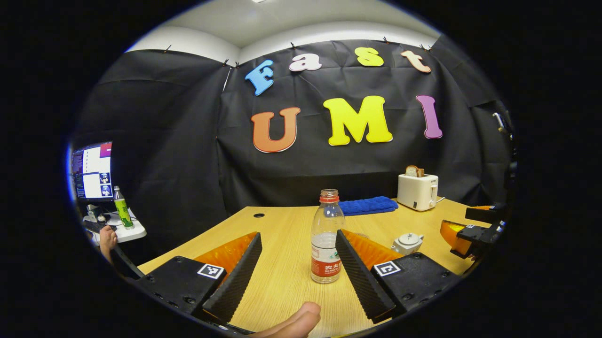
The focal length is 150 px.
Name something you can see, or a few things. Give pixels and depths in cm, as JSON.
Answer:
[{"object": "light wooden table", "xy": [282, 225], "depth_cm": 49.5}, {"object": "red label", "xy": [325, 268], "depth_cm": 19.2}, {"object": "small white ceramic teapot", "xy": [407, 243], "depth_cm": 20.8}]

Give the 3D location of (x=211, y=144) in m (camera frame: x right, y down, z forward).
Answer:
(-0.511, -0.170, 0.735)

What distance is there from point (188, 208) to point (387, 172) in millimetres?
1030

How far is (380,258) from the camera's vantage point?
0.079 m

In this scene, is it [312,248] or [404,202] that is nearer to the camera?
[312,248]

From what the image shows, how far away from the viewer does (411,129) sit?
574mm

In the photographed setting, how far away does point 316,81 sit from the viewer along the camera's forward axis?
0.710 meters

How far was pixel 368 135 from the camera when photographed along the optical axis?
2.143 feet

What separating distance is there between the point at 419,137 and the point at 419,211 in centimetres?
42.2

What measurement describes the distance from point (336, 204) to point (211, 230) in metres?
0.464

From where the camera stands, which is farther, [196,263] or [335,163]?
[335,163]

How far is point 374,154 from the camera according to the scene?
0.651 meters

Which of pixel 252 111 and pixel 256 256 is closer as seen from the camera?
pixel 256 256

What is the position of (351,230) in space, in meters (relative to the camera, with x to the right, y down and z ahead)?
(0.164, 0.216, 0.422)

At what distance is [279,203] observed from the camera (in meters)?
0.767

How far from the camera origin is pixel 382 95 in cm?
61.7

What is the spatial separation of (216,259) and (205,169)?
771mm

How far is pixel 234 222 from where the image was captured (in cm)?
51.0
